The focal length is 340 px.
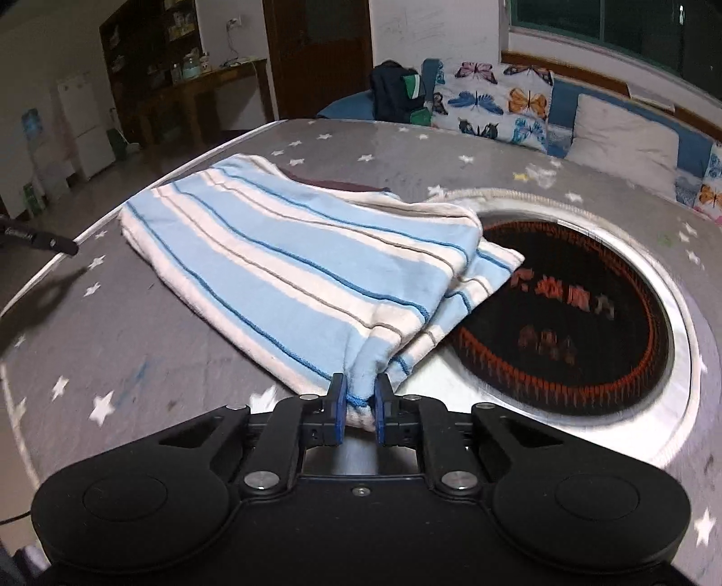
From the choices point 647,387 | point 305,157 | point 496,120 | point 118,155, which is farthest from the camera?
point 118,155

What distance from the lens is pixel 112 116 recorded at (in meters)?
3.031

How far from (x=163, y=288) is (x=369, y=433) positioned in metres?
0.222

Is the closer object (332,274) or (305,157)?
(332,274)

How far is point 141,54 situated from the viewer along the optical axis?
2826 mm

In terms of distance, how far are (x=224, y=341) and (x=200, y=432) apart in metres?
0.145

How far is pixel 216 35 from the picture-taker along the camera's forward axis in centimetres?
202.1

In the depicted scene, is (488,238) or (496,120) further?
(496,120)

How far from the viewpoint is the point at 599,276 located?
24.9cm

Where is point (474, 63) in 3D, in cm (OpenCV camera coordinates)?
(57.5, -123.3, 136.4)

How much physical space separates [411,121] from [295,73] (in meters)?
1.550

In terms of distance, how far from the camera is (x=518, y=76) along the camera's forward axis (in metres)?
1.265

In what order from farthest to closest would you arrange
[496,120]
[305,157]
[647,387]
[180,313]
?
[496,120] > [305,157] > [180,313] > [647,387]

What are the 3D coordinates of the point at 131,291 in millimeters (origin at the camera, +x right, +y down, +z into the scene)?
(-218, -10, 266)

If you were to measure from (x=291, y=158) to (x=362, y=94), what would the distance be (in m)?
1.152

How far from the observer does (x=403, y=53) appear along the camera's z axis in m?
1.672

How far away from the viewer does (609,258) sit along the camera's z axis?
0.872 ft

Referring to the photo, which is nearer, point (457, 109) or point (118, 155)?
point (457, 109)

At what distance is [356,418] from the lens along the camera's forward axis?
15.1 centimetres

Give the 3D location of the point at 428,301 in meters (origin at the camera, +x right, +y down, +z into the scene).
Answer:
(0.035, 0.000, 0.181)

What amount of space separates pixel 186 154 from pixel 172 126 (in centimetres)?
132.9

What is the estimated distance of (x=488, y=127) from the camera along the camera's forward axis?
137.8 cm

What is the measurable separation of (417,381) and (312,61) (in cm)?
278.6
